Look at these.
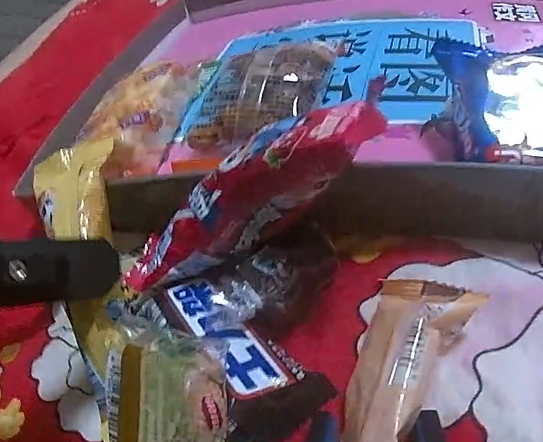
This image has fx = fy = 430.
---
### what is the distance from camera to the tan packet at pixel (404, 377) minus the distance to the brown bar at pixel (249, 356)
I'd say -3.2 cm.

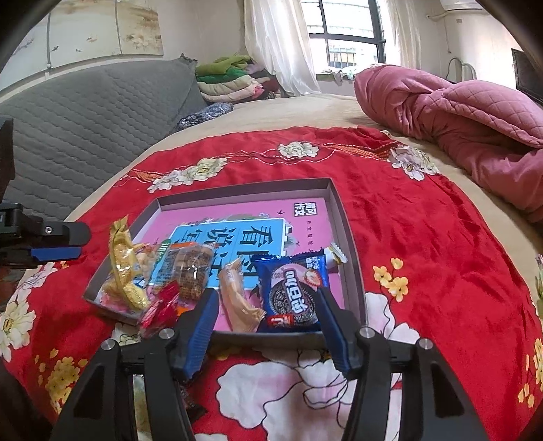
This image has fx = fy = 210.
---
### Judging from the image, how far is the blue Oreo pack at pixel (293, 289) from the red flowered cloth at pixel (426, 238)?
They're about 19.0 cm apart.

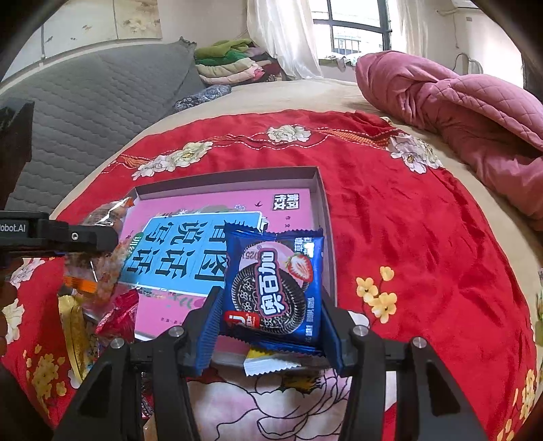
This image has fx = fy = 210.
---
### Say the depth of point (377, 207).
That's 22.2 cm.

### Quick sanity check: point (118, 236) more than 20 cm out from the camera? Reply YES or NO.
NO

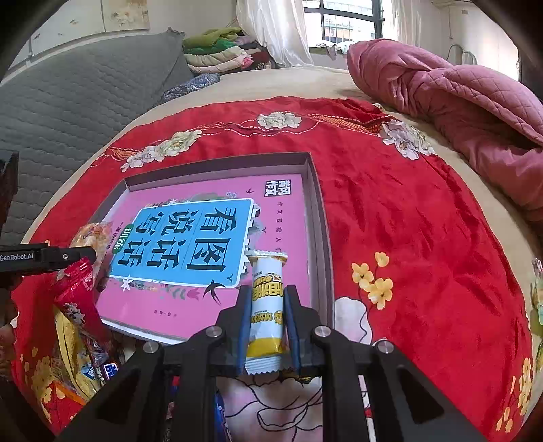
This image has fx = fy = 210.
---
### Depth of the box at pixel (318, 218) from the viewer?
Its depth is about 18.3 cm.

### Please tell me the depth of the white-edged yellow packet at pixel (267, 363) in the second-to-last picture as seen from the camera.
Roughly 9.8 cm from the viewpoint.

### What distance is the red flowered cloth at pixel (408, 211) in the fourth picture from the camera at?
I'd estimate 19.8 cm.

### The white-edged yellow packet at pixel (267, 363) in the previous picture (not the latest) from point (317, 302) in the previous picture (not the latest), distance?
Somewhere around 4.4 cm.

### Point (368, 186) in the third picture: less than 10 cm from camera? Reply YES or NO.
NO

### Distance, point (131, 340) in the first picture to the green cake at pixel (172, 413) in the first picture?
Around 2.8 cm.

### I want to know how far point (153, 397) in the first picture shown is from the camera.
Depth: 11.0 cm.

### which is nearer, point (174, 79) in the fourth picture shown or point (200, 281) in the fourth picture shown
Point (200, 281) in the fourth picture shown, by the look of it.

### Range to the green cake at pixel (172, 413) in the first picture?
It's about 10.6 cm away.

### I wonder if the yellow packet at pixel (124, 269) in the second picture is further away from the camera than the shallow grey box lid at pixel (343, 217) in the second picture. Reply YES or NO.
NO

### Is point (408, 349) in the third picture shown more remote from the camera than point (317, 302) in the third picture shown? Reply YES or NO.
NO

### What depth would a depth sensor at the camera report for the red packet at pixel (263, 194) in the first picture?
Close to 12.5 cm.

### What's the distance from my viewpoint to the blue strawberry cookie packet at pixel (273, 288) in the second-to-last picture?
Around 10.3 cm.

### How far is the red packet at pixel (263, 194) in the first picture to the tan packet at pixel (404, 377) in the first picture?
Roughly 6.4 cm.

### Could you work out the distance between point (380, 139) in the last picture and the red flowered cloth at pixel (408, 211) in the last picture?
Roughly 19.8 cm.

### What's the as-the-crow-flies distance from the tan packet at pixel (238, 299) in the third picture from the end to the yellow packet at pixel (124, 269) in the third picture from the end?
Straight line: 12.4 cm.

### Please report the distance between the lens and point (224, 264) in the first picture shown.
Maybe 14.7 cm.

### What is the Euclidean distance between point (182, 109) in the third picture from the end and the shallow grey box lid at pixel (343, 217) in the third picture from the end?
About 145.6 cm, straight-line.

